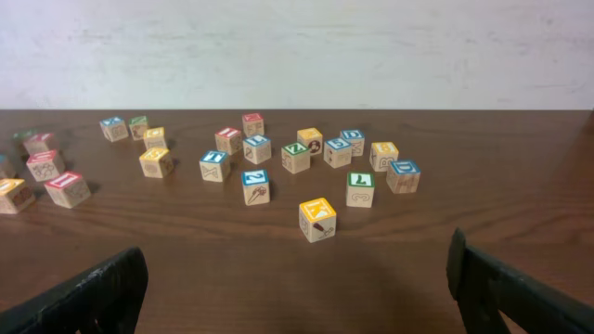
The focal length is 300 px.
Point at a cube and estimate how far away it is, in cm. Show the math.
Location: (316, 211)
Endpoints: (312, 201), (324, 239)
Size in pixels = sqrt((324 - 312)^2 + (239 - 201)^2) = 40 px
Actual size ≈ 4.2 cm
Depth = focal length * actual size / size in pixels = 300 * 4.2 / 40 = 31.5 cm
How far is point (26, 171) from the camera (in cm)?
43.6
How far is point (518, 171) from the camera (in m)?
0.423
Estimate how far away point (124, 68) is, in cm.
58.1
